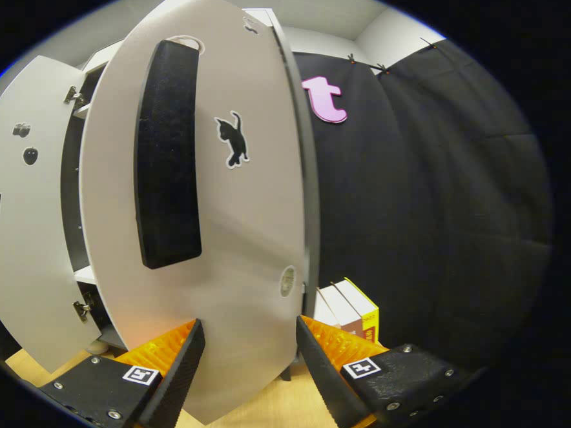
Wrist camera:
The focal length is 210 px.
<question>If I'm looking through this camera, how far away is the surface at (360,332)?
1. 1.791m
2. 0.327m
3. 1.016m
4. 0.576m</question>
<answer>2.</answer>
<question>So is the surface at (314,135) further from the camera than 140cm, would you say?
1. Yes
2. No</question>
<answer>2.</answer>
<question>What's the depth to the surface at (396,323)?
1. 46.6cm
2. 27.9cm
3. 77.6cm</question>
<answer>3.</answer>
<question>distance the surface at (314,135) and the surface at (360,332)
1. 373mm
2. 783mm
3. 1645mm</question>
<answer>2.</answer>
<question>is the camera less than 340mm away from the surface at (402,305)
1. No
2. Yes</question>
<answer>1.</answer>
